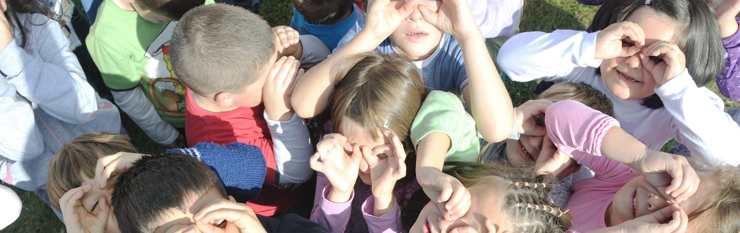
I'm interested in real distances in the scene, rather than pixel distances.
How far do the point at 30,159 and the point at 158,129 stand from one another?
31.1 inches

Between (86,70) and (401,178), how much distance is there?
2.53 m

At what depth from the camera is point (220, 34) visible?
2372mm

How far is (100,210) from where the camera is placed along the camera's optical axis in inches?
88.5

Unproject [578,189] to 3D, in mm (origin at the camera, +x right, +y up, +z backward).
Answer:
(1158, -406, -2726)

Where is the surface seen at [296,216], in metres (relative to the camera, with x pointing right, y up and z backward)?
(-0.37, -0.51, -2.48)

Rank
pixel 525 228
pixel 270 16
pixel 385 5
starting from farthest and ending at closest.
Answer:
1. pixel 270 16
2. pixel 385 5
3. pixel 525 228

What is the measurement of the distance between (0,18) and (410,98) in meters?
2.13

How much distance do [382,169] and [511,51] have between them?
99cm

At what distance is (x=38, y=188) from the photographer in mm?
3086

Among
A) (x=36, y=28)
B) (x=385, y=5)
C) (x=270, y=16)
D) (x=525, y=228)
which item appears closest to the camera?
(x=525, y=228)

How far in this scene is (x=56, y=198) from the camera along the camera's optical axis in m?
2.48

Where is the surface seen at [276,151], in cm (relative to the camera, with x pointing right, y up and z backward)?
(-51, -19, -265)

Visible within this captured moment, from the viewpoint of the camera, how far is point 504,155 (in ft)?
9.63

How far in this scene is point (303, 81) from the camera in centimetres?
244

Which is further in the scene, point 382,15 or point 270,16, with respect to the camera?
point 270,16

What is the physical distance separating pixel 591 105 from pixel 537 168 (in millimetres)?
429

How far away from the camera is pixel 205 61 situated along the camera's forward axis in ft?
7.78

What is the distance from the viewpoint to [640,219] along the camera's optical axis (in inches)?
79.5

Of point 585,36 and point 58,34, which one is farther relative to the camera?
point 58,34

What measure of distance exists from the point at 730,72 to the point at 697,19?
1.94 ft

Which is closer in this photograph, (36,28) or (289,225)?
(289,225)

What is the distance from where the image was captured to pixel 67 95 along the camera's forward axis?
2.76 metres
